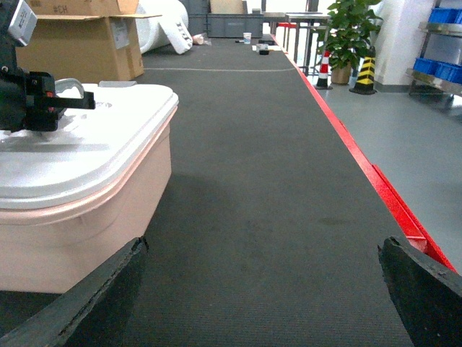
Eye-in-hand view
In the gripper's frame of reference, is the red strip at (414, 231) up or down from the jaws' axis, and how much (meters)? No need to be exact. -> down: 0.21
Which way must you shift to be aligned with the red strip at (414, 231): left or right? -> right
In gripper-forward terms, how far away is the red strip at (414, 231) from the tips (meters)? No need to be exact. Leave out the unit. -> 0.26
